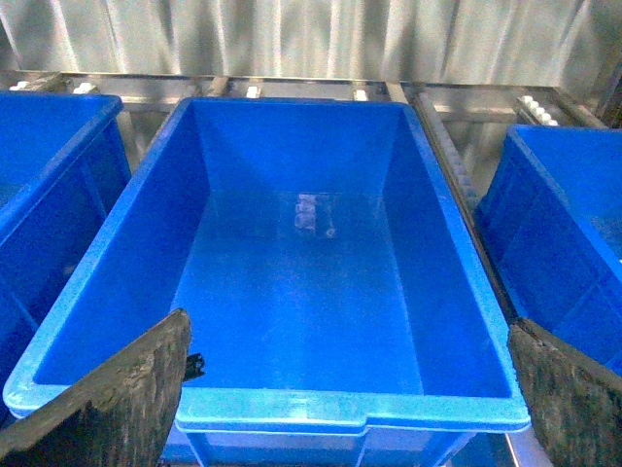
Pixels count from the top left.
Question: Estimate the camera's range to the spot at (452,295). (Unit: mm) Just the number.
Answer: 367

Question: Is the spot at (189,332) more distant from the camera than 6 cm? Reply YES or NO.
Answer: YES

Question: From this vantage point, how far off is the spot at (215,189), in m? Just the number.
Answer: 0.715

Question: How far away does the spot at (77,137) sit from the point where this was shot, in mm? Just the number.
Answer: 474

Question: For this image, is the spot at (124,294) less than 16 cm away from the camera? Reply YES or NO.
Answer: NO

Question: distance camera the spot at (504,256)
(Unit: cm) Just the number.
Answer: 54.4

